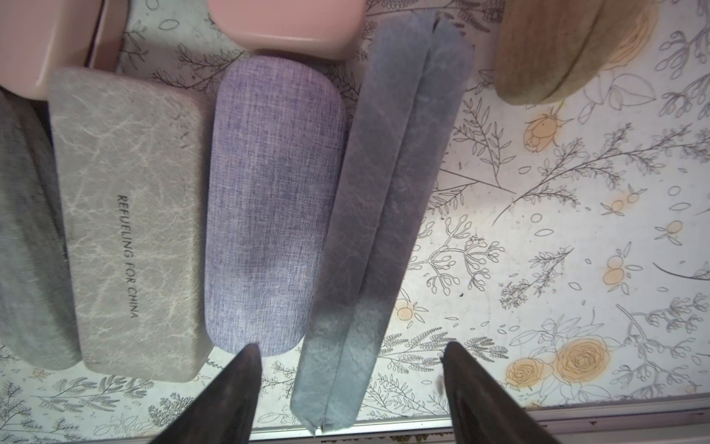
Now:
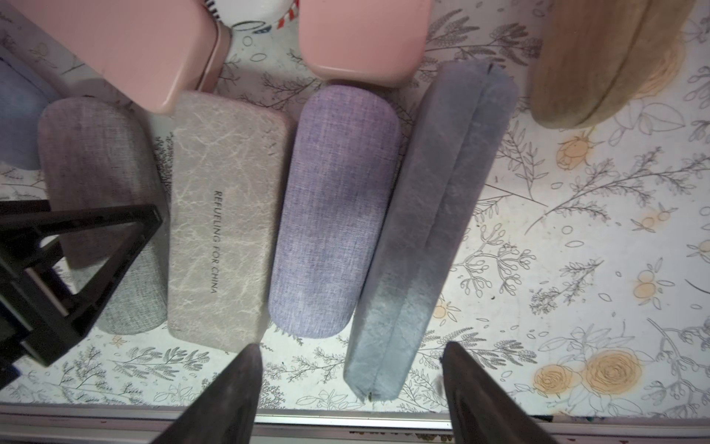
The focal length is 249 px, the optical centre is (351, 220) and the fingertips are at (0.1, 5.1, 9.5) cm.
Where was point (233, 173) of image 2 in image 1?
[138, 172]
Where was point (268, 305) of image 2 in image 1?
[204, 325]
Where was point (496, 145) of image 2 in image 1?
[447, 124]
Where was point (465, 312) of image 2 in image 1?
[433, 311]
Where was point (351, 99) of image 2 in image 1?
[278, 73]
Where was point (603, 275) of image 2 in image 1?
[573, 263]
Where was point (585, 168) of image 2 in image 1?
[554, 150]
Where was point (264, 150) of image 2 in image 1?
[175, 142]
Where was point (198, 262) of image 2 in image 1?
[109, 283]
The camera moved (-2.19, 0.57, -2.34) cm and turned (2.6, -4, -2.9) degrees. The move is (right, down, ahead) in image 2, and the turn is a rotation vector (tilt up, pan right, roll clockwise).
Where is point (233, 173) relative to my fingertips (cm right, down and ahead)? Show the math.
Match in image 1: (138, 172)
Lens distortion: small
Without the rotation = (138, 172) rotated by (-2.6, 4, 2.9) degrees = (170, 176)
Parallax in x = 170 − 233 = -63 px
Pixels from centre = 170 − 351 = -181 px
Depth = (focal length × move right − pixels from centre × move ahead) / parallax = (249 × (-2.19) − (-181) × (-2.34)) / (-63) = (-545.31 − 423.54) / (-63) = -968.85 / (-63) = 15.4 cm
Right of the camera ≈ -7.3 cm
Down from the camera ≈ -2.7 cm
From the fingertips = (right, down, depth) − fingertips = (-7.3, -2.7, 15.4) − (0.1, 5.1, 9.5) = (-7.4, -7.8, 5.9) cm
Is that point where the fingertips would close? no
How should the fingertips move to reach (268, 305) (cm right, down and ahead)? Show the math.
Match in image 1: (204, 325)
Lens distortion: small
Without the rotation = (204, 325) rotated by (-2.6, 4, 2.9) degrees = (219, 327)
Parallax in x = 219 − 268 = -49 px
Pixels from centre = 219 − 351 = -132 px
Depth = (focal length × move right − pixels from centre × move ahead) / parallax = (249 × (-2.19) − (-132) × (-2.34)) / (-49) = (-545.31 − 308.88) / (-49) = -854.19 / (-49) = 17.4 cm
Right of the camera ≈ -5.8 cm
Down from the camera ≈ 5.5 cm
From the fingertips = (right, down, depth) − fingertips = (-5.8, 5.5, 17.4) − (0.1, 5.1, 9.5) = (-5.9, 0.4, 7.9) cm
Is that point where the fingertips would close? no
